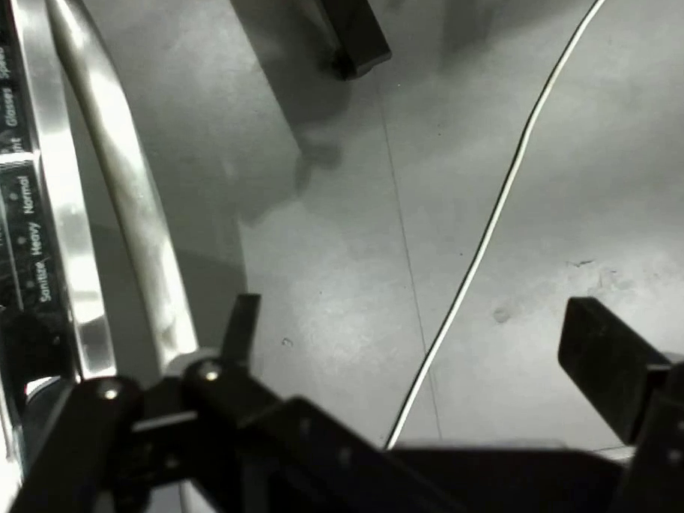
the curved steel handle depth from viewpoint (inches) = 11.7
control panel pixel = <8, 234>
the dark leg at pixel <356, 31> to the surface at <20, 414> straight line (inches) = 30.0
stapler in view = No
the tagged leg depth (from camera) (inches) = Tagged leg not found
